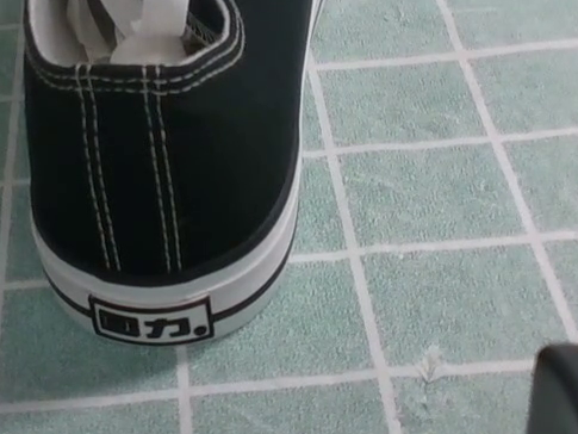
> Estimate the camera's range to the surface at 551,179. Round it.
32 cm.
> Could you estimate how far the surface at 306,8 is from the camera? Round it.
32 cm.
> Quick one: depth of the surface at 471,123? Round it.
33 cm.
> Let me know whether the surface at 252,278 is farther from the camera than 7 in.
Yes.
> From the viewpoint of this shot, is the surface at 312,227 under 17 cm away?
No.
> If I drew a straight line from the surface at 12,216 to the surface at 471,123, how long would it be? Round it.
14 cm.
